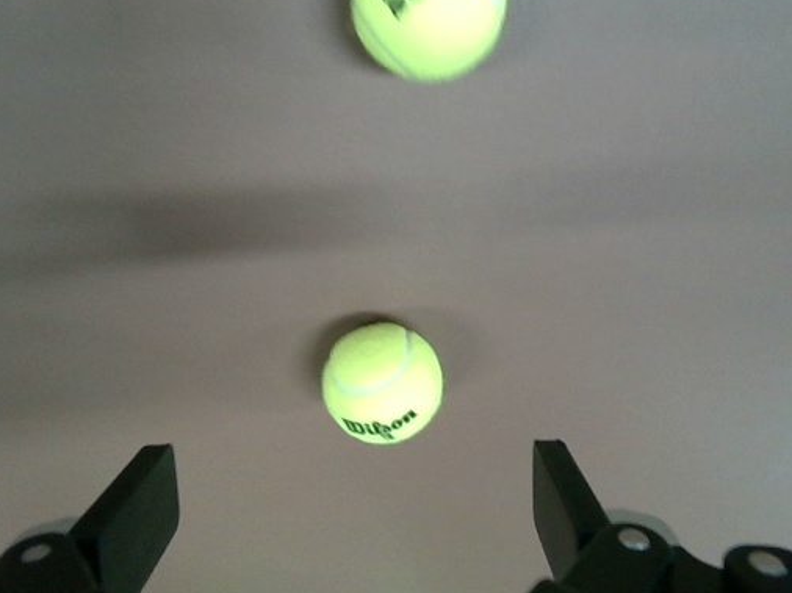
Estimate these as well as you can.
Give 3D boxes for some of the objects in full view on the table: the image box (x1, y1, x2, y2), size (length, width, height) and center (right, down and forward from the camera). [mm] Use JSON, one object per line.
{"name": "yellow tennis ball", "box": [322, 322, 443, 444], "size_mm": [65, 51, 59], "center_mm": [-9, 42, 356]}

